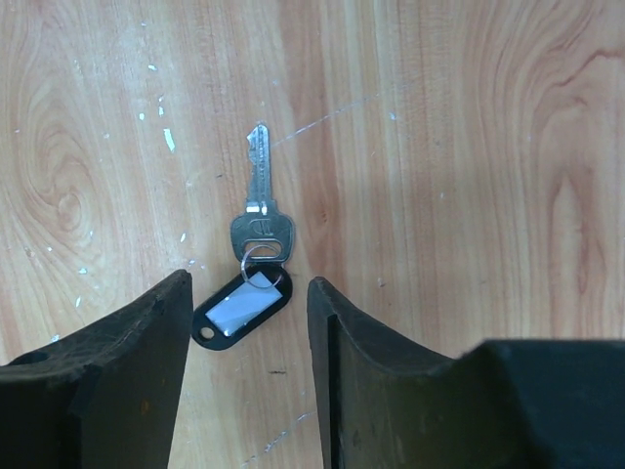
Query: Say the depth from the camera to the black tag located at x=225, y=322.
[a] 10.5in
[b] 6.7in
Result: b
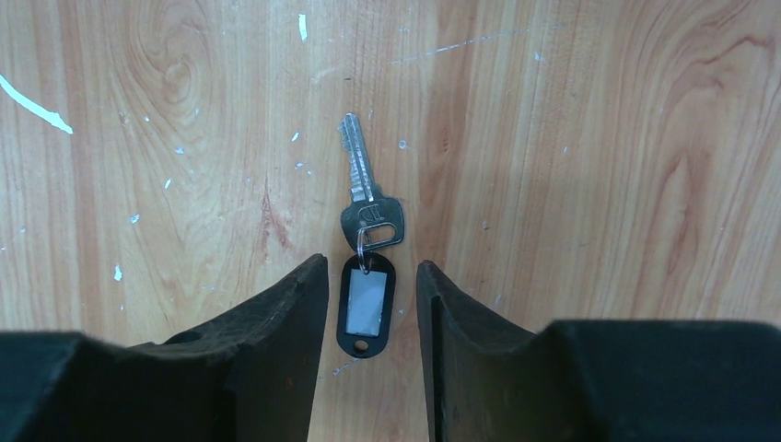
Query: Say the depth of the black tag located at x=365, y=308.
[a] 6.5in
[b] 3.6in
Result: a
